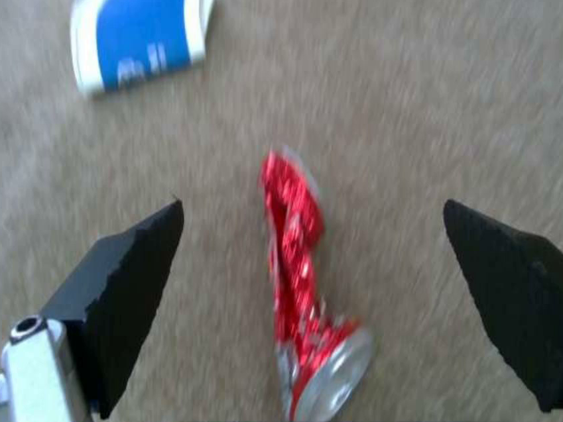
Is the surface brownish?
Yes, it is
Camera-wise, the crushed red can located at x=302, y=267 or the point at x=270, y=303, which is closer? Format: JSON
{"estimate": "crushed red can located at x=302, y=267"}
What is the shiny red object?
A crushed can
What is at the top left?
There is a blue and white cylindrical object at the top left.
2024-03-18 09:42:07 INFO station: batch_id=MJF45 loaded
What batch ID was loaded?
The batch ID loaded was MJF45.
